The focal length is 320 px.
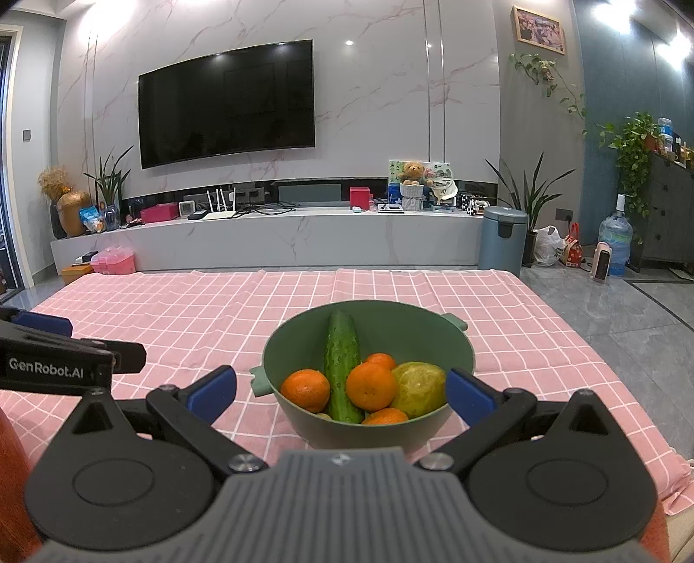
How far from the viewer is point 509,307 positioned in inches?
20.47

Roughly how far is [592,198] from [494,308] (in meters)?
2.185

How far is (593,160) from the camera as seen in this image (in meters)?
1.699

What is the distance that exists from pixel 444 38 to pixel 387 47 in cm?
37.5

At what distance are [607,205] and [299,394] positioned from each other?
8.864 feet

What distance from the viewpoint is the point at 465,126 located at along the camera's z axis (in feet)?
5.656

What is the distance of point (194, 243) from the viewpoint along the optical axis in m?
1.837

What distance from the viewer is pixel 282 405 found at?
0.241 meters

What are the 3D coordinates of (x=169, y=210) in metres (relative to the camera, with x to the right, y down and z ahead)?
(-1.170, -0.544, 1.907)

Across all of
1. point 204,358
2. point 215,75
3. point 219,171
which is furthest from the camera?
point 219,171

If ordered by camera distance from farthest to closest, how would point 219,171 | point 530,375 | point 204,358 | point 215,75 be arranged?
point 219,171 → point 215,75 → point 204,358 → point 530,375

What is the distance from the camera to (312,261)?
187.4 cm

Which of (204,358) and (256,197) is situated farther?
(256,197)

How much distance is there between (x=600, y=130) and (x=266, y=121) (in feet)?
7.654

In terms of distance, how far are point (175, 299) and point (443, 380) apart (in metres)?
0.527

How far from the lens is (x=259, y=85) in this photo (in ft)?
5.174

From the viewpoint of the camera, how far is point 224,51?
1.467 meters

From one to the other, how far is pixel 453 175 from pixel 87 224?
2588 mm

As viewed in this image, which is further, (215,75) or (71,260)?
(71,260)

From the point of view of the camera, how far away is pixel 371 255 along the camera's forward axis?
1846 millimetres

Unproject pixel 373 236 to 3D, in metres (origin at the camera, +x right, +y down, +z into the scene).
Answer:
(0.164, -0.311, 1.799)

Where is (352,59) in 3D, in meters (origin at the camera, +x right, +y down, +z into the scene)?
(0.051, -1.377, 1.573)

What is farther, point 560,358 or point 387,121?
point 387,121
